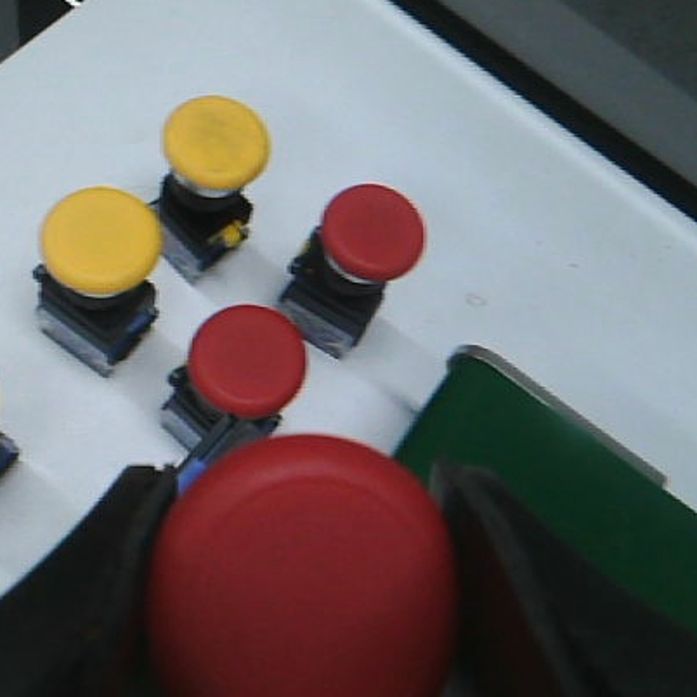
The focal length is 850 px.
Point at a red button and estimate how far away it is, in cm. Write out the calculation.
Position in the image: (302, 592)
Opposite edges: (148, 605), (455, 605)
Apparent size = 455 - 148 = 307 px
True size ≈ 3.7 cm
Depth = focal length × true size / apparent size = 850 × 3.7 / 307 = 10.2 cm
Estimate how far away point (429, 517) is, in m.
0.107
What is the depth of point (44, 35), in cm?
38.9
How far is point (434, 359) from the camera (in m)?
0.365
